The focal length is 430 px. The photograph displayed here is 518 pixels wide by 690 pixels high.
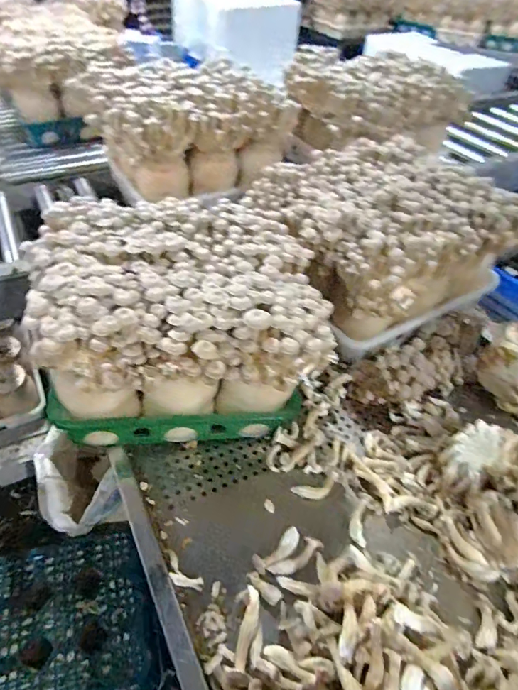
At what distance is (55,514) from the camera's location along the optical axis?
1110 millimetres

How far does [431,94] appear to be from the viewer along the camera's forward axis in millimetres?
1402

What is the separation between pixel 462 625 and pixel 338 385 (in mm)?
458

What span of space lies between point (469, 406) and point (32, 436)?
1.30m

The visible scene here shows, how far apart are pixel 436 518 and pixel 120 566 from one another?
920 mm

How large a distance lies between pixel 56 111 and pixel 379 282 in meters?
1.51

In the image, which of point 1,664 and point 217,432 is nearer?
point 217,432

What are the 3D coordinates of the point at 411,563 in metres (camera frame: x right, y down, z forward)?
(0.232, 0.338, 0.676)

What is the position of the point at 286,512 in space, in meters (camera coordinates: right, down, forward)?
(0.046, 0.293, 0.751)

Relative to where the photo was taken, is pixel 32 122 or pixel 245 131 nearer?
pixel 245 131

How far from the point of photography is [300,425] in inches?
33.85

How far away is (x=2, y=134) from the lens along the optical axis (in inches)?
74.66

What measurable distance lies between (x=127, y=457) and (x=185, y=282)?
1.141 feet

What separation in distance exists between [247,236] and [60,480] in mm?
877

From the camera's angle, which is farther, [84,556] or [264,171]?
[84,556]

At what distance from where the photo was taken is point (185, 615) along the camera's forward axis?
1.940 feet

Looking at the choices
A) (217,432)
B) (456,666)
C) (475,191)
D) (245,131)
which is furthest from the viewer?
(245,131)

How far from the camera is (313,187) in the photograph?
3.416ft

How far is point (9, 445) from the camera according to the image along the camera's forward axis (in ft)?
4.49

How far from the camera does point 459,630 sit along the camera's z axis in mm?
590

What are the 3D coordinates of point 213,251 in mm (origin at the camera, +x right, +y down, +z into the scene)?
(-86, -172, 800)

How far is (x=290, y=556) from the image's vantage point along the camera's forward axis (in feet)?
2.19

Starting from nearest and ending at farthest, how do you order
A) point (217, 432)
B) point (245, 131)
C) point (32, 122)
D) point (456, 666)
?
point (456, 666)
point (217, 432)
point (245, 131)
point (32, 122)
